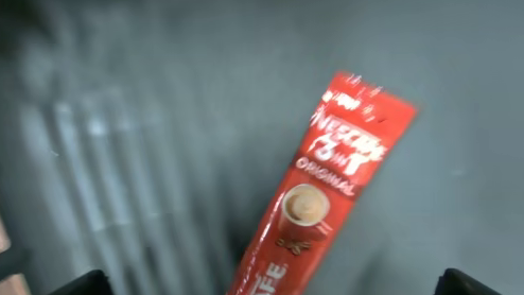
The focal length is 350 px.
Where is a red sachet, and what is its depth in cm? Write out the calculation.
Position in the image: (361, 120)
Opposite edges: (267, 208), (329, 247)
Span in the image = sqrt((329 - 267)^2 + (247 - 208)^2) = 73 px
Actual span: about 3.0 cm
Depth = focal length * actual span / span in the image = 350 * 3.0 / 73 = 14.4 cm
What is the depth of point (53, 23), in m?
0.13
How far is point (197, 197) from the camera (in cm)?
14.3
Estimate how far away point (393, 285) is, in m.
0.15
